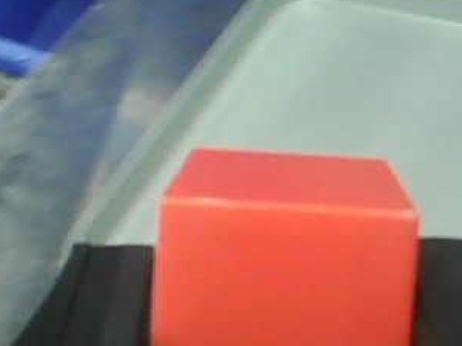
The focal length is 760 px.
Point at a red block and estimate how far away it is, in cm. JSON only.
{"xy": [285, 254], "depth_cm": 9.5}
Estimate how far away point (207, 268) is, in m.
0.10
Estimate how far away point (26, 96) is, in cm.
45.2
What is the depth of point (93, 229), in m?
0.35
